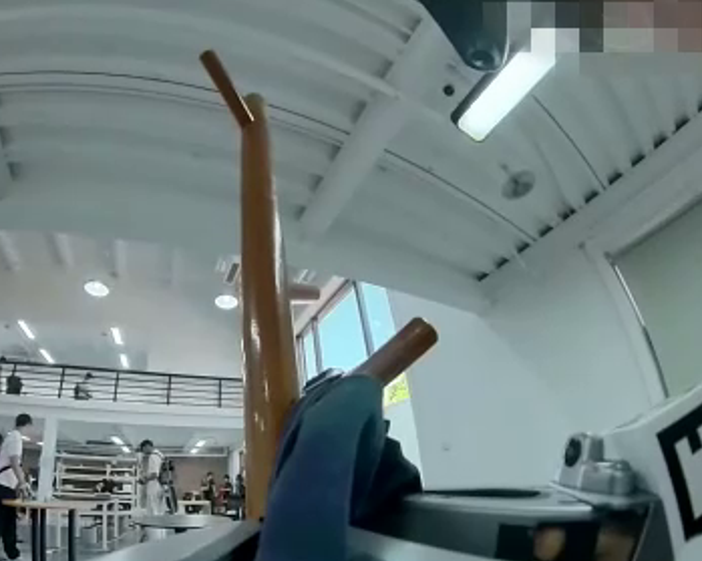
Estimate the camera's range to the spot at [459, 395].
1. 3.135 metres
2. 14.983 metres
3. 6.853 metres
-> 1
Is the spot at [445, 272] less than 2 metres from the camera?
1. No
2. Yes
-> 1
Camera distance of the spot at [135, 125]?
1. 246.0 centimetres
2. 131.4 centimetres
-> 2
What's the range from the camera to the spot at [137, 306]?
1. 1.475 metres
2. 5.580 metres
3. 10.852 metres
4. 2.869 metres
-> 2
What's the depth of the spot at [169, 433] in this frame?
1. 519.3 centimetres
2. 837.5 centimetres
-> 1
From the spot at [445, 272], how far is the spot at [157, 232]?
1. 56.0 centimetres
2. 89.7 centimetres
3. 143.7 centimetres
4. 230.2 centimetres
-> 4
